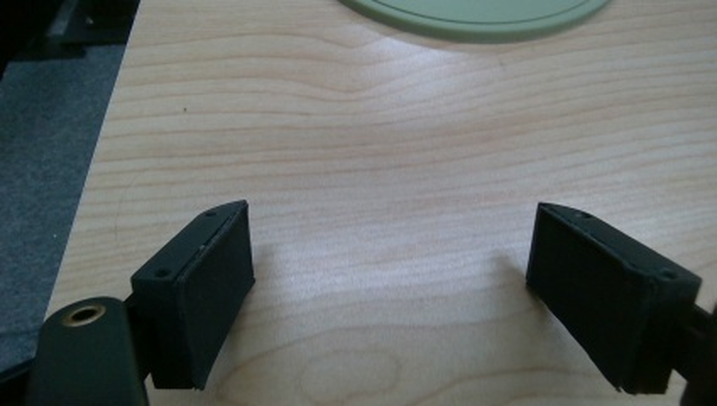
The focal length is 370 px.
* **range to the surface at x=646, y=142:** 13 centimetres
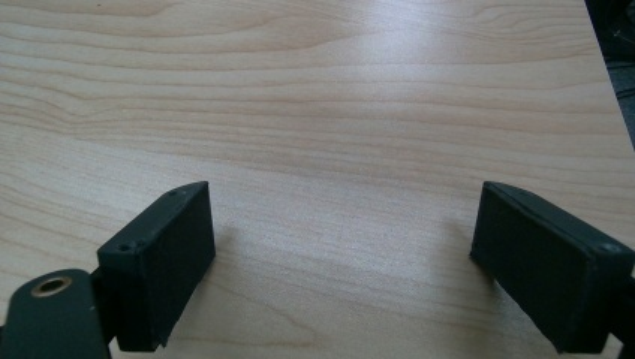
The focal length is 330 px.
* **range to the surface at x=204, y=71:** 14 centimetres
